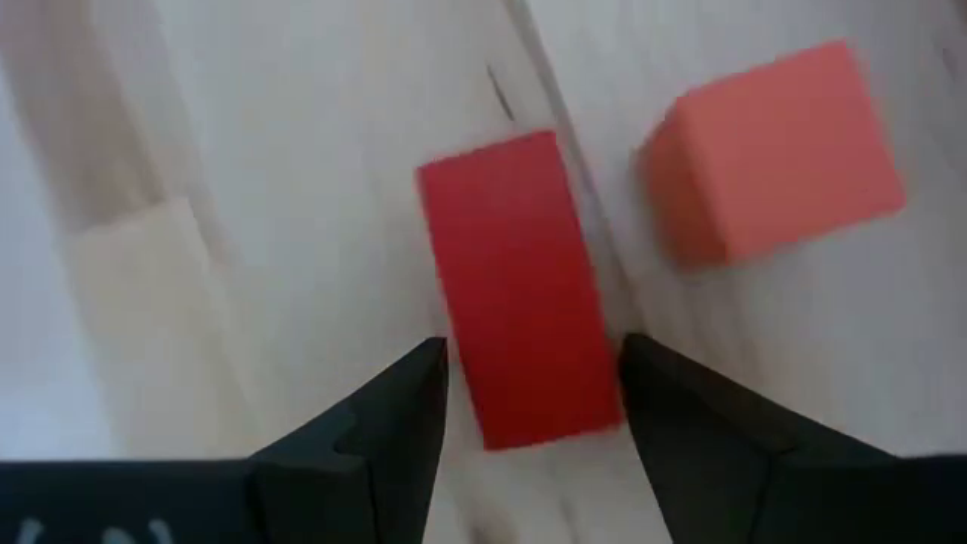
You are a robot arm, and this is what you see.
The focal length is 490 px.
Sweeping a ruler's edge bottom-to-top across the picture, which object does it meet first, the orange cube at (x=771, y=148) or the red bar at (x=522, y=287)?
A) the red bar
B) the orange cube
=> A)
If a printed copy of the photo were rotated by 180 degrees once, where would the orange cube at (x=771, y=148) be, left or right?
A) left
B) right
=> A)
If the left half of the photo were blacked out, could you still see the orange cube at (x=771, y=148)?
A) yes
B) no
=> A)
